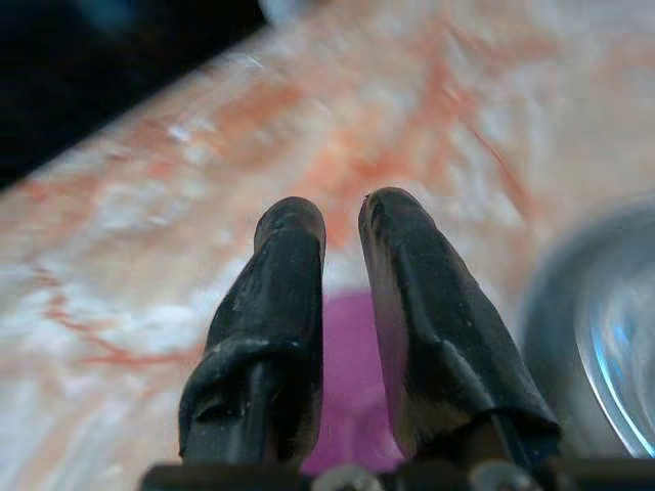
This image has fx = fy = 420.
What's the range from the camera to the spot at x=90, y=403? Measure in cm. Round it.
The spot at x=90, y=403 has a depth from the camera of 27cm.
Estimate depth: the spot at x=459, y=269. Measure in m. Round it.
The z-distance from the camera to the spot at x=459, y=269 is 0.07m.
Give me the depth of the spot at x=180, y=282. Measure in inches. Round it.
Measured from the camera, the spot at x=180, y=282 is 13in away.
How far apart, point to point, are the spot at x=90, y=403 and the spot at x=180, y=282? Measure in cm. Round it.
The 3D distance between the spot at x=90, y=403 and the spot at x=180, y=282 comes to 10cm.
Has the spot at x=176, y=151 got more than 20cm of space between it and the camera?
Yes.
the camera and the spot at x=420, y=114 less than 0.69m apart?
Yes.
